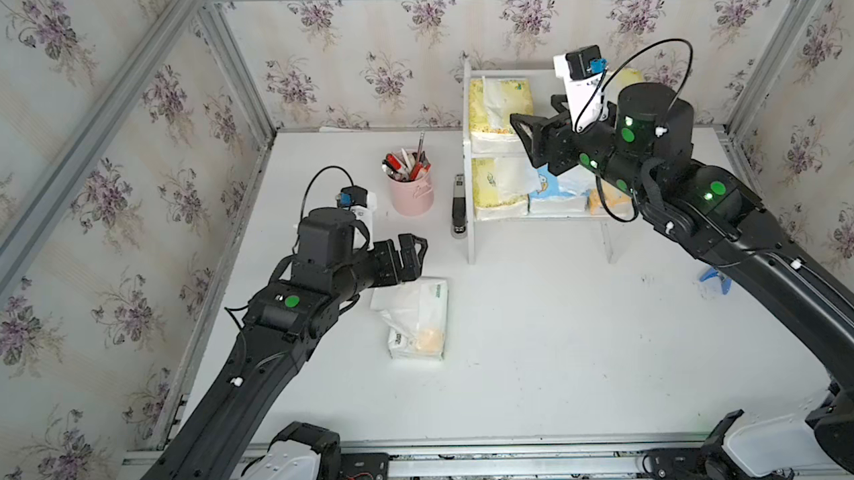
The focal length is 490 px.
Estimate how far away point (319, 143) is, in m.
1.23
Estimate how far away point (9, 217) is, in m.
0.59
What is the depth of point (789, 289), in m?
0.43
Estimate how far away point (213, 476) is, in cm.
42.0
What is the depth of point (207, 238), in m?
1.01
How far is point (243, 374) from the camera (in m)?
0.47
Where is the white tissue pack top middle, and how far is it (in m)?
(413, 311), 0.871 m
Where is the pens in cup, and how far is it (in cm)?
(404, 167), 102.2 cm
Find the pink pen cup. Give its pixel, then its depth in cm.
(410, 198), 100.9 cm
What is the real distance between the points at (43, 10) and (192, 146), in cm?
35.6
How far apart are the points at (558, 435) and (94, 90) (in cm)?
89.1
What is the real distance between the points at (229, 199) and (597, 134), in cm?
88.9
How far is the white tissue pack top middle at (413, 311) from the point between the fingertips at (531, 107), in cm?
44.0
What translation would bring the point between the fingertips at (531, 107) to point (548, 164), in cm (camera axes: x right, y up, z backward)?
1.4, -7.7, 6.7
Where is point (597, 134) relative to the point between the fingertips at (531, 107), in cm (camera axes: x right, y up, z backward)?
6.5, -4.4, 9.8
